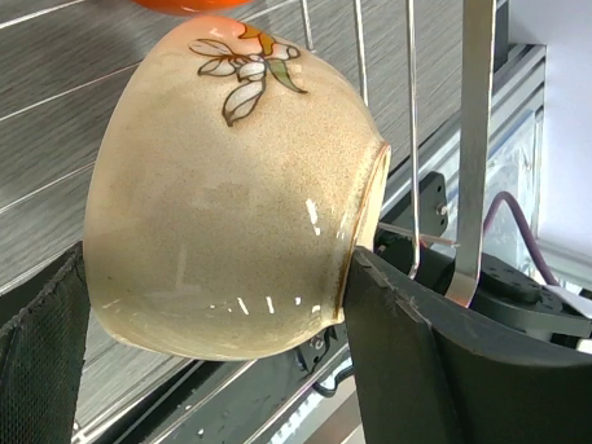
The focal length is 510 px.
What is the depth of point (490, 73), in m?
0.22
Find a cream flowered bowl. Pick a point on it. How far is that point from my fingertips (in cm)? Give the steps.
Where the fingertips would meet: pixel (224, 254), depth: about 14.9 cm
Cream flowered bowl: pixel (244, 157), depth: about 12.4 cm
Ahead = object depth - fingertip depth = 12.4 - 14.9 = -2.5 cm
Right of the fingertips: about 0.5 cm
Down from the fingertips: about -2.7 cm
Total distance = sqrt(ahead^2 + right^2 + down^2) = sqrt((-2.5)^2 + 0.5^2 + (-2.7)^2) = 3.7 cm
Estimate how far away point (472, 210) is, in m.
0.26
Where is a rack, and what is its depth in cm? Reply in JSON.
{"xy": [481, 14], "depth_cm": 21.2}
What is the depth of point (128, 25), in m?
0.23
